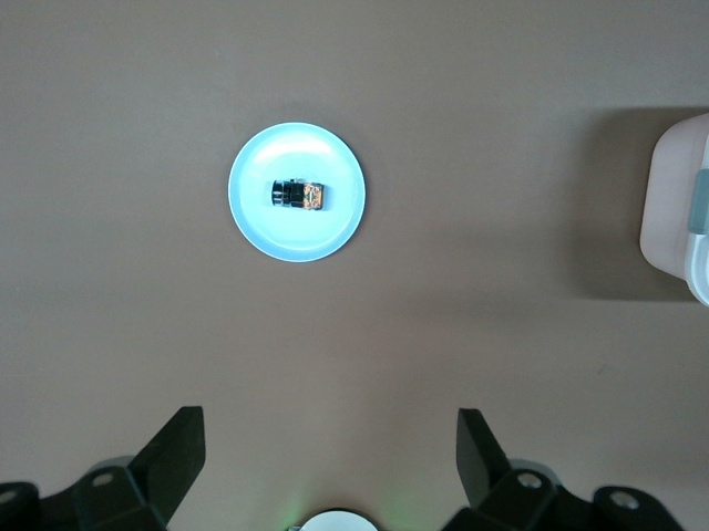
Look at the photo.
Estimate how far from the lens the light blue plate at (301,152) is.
The light blue plate at (301,152) sits about 573 millimetres away.
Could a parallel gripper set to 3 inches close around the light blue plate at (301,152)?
No.
